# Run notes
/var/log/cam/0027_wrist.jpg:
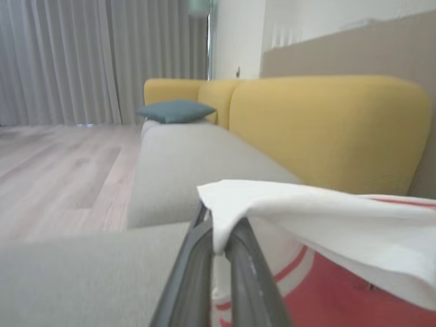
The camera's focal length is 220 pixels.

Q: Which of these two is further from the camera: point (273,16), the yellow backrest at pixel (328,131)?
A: point (273,16)
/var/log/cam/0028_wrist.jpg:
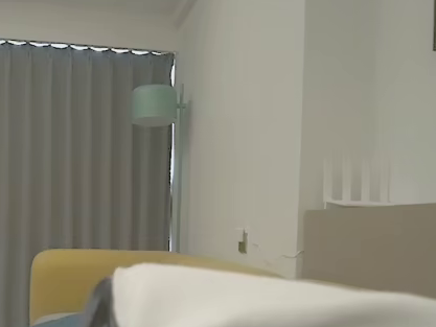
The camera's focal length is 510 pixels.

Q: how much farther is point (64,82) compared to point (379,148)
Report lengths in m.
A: 1.69
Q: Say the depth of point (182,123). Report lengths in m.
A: 3.56
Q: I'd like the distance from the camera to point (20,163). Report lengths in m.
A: 3.47
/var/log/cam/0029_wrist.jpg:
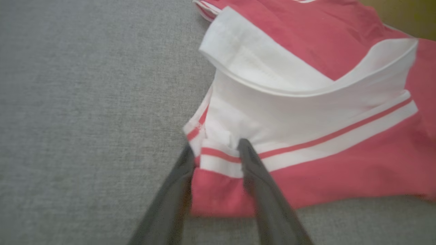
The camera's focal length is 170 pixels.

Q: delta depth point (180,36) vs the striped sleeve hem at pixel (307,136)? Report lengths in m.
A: 0.02
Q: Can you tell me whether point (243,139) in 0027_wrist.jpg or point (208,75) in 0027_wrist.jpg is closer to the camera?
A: point (243,139) in 0027_wrist.jpg
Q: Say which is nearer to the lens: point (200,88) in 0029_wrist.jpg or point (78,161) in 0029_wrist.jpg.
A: point (78,161) in 0029_wrist.jpg
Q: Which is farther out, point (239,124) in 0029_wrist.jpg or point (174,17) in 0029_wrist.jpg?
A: point (174,17) in 0029_wrist.jpg
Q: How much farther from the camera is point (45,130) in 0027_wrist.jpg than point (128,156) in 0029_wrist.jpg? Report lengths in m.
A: 2.86
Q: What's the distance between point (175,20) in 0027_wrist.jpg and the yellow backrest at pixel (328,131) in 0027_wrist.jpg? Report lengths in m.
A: 3.41
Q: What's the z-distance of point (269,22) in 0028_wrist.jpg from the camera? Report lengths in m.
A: 2.27
